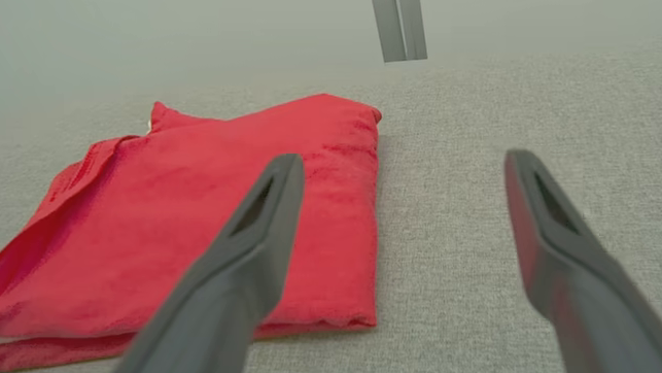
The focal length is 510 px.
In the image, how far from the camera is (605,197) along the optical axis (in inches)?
10.49

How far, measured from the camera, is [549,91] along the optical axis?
374mm

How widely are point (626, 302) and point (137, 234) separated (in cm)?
27.0

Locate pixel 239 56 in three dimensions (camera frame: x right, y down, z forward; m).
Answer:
(-0.161, -0.233, 0.908)

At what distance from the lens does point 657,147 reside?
0.288 metres

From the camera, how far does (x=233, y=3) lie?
2.789ft

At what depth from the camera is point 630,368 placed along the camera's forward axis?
0.062 metres

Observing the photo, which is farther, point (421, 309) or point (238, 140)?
point (238, 140)

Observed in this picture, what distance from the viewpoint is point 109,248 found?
0.294 metres

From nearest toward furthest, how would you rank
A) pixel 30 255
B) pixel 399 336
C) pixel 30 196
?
1. pixel 399 336
2. pixel 30 255
3. pixel 30 196

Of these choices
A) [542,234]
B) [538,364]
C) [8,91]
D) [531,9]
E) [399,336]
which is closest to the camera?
[542,234]

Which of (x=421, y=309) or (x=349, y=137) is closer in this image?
(x=421, y=309)

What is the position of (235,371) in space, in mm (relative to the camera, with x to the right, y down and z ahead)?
(-13, 26, 79)

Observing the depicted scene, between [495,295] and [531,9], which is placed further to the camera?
[531,9]

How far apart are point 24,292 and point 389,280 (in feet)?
0.608

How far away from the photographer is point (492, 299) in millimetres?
238

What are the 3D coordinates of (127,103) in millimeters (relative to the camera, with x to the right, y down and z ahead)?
(-214, -89, 556)

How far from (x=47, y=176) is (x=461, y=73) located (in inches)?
14.33

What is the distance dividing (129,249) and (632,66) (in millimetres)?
388

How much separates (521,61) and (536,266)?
0.404 m

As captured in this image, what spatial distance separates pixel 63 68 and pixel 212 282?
1.123 m

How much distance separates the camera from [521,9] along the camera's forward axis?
2.326 ft

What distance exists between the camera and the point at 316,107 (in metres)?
0.343
